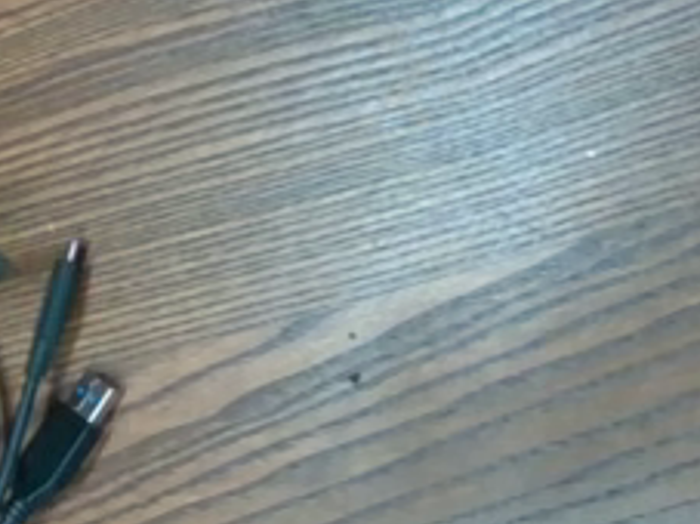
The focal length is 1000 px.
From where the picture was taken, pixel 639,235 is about 27.0 cm away.
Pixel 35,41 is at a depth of 29.9 cm.
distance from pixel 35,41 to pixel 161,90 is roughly 4.3 cm
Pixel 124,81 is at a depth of 29.5 cm.
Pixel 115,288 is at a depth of 29.7 cm.
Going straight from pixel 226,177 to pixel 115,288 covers 4.7 cm.
